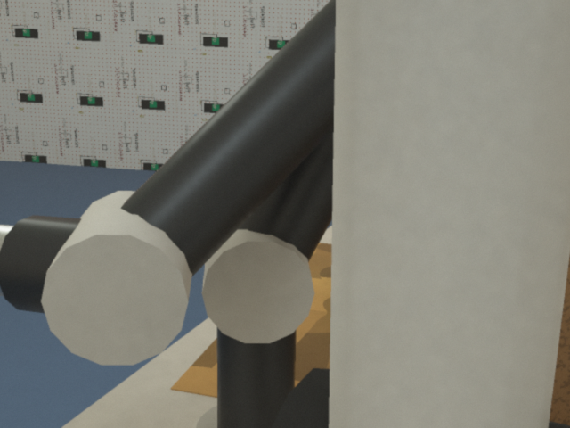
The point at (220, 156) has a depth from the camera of 48.6 cm.
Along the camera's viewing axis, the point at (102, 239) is 44.3 cm out.
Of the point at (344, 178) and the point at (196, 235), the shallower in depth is the point at (344, 178).
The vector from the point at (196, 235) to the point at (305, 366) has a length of 38.2 cm.
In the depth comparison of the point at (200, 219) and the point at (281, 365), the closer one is the point at (200, 219).
